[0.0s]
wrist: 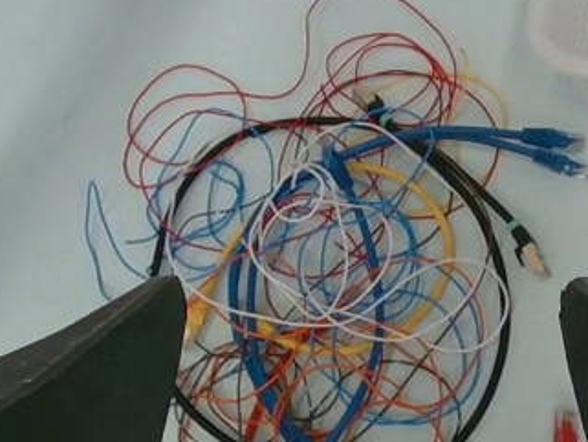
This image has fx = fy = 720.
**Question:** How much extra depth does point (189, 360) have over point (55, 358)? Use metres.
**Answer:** 0.414

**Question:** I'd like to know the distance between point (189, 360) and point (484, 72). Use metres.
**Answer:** 0.305

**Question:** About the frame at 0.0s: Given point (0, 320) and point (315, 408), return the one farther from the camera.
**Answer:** point (0, 320)

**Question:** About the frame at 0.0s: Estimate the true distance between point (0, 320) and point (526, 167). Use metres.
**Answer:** 0.420

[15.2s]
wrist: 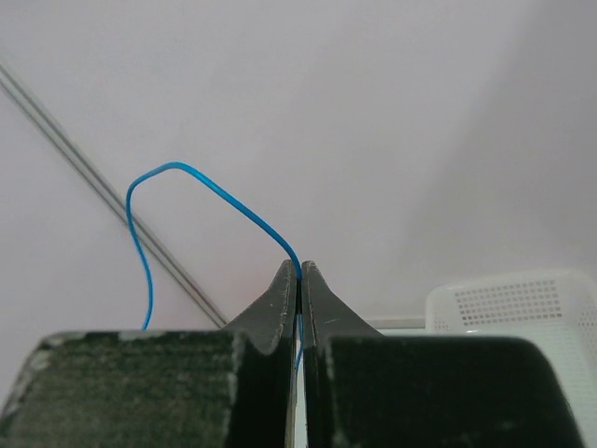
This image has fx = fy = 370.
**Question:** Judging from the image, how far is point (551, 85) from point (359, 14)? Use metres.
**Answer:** 0.255

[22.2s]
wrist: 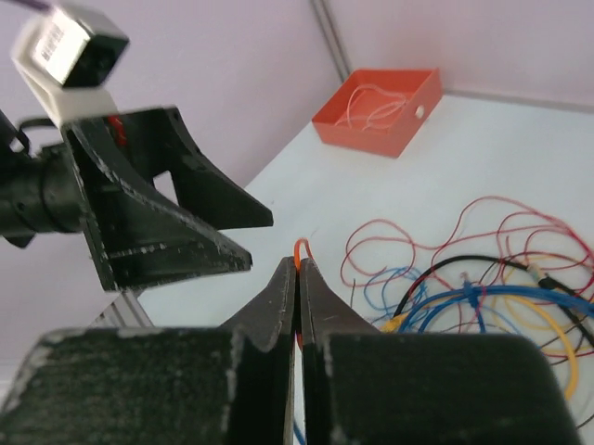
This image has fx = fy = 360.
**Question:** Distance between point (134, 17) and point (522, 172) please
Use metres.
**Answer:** 0.669

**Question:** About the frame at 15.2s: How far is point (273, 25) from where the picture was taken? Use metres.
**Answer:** 0.507

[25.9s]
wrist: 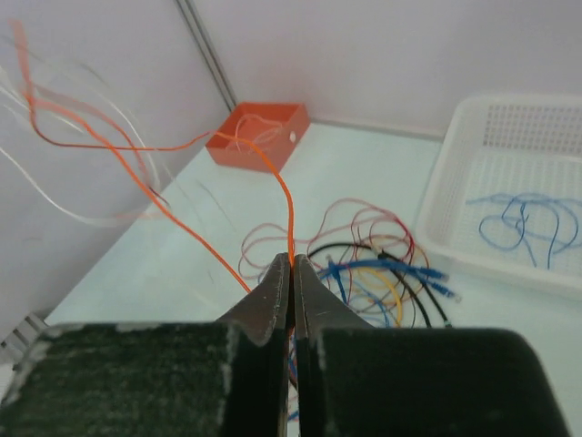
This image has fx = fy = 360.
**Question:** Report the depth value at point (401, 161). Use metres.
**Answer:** 0.731

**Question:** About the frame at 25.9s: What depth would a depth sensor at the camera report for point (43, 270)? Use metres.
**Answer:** 0.758

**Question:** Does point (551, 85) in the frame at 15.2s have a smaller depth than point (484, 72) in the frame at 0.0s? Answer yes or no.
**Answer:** Yes.

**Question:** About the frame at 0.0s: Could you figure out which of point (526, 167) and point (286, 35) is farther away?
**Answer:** point (286, 35)

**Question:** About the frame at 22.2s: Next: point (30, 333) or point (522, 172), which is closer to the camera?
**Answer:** point (522, 172)

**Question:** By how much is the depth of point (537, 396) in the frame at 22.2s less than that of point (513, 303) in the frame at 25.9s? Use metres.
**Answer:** 0.473

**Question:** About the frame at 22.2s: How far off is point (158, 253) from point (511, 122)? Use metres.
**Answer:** 0.616

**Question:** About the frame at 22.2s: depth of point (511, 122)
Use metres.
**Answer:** 0.604

